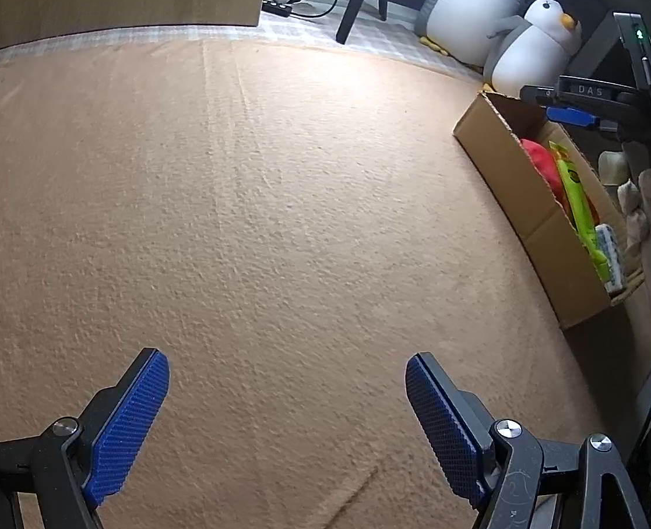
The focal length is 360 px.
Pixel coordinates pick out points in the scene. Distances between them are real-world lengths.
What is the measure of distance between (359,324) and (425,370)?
0.422 feet

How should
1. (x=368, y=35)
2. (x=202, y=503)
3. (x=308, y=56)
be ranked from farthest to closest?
(x=368, y=35) → (x=308, y=56) → (x=202, y=503)

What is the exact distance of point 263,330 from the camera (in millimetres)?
207

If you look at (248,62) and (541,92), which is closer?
(541,92)

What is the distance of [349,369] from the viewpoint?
0.697 feet

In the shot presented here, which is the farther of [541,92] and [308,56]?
[308,56]

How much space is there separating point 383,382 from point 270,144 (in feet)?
0.658

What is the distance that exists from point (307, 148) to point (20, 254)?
237mm

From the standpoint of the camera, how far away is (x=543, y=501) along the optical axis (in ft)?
0.673

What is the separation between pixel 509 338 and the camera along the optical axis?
0.266 meters

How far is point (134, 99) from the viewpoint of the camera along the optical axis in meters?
0.260

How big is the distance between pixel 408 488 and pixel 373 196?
218mm

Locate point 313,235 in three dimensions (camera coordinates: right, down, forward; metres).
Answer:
(-0.008, -0.020, 0.250)

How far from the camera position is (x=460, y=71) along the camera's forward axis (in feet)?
1.654

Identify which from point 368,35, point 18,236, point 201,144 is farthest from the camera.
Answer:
point 368,35

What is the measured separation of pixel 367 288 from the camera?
0.800 feet

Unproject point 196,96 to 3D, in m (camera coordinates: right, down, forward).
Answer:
(-0.114, -0.152, 0.283)

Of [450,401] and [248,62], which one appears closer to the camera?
[450,401]

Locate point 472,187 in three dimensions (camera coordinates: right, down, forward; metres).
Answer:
(0.153, -0.078, 0.343)

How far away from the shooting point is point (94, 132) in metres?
0.232

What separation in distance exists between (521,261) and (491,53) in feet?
1.250

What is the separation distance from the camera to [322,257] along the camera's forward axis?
244 millimetres

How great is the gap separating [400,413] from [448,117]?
0.345 meters
